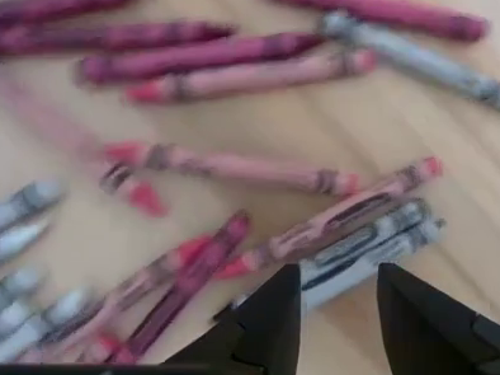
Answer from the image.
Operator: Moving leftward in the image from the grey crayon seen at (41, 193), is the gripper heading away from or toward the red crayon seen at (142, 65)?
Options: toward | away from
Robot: away from
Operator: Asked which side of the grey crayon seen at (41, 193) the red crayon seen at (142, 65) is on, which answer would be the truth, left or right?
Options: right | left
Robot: right
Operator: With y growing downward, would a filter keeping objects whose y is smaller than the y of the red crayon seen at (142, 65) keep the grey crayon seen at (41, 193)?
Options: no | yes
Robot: no
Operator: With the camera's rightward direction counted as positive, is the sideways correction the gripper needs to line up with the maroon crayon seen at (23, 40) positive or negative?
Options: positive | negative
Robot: negative
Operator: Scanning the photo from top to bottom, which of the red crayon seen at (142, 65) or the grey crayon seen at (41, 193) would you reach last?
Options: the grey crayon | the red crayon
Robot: the grey crayon
